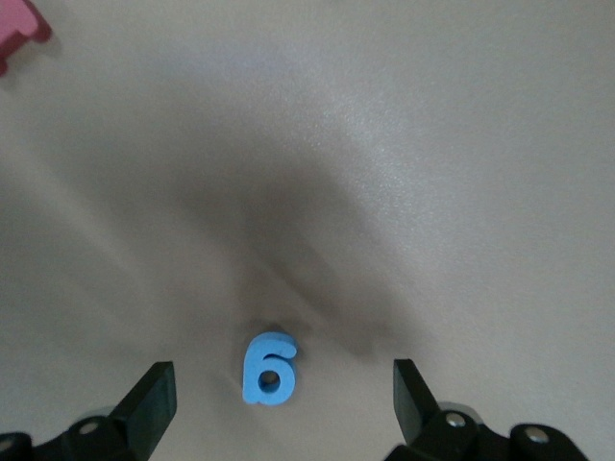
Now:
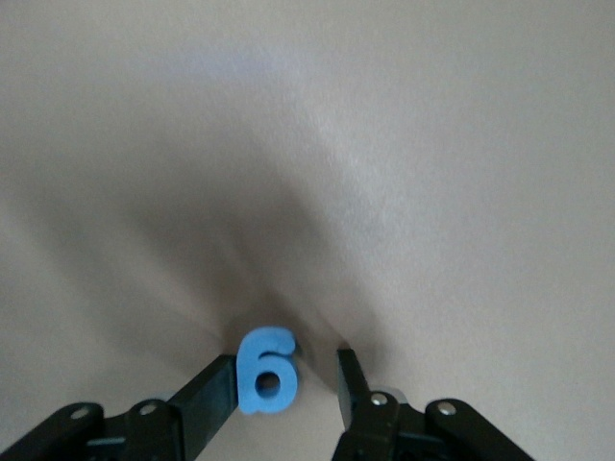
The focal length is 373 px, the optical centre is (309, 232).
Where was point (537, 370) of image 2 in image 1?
[533, 350]
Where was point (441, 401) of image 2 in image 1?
on the gripper
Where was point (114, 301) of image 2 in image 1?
[152, 311]
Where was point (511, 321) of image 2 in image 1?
[505, 307]
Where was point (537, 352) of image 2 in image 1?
[532, 334]
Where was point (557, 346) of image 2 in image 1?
[551, 327]
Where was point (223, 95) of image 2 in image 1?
[226, 128]
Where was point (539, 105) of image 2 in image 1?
[519, 106]
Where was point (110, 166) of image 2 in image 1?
[137, 199]
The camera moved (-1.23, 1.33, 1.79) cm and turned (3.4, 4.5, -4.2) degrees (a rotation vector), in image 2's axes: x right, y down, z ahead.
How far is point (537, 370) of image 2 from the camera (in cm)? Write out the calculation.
Same point in image 1: (533, 350)
Lens distortion: small
With the camera's turn undone = (533, 350) rotated by (-3.4, -4.5, 4.2) degrees = (489, 384)
Disparity in x = 489 - 537 = -48 px
Pixels from centre = 489 - 309 = 180 px
Depth = (focal length * move right - pixels from centre * move ahead) / disparity = (373 * (-1.23) - 180 * 1.79) / (-48) = (-458.79 - 322.2) / (-48) = -780.99 / (-48) = 16.3 cm
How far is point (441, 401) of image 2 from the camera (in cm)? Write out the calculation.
Same point in image 1: it moves with the camera, so can't triangulate
Depth ≈ 11.0 cm
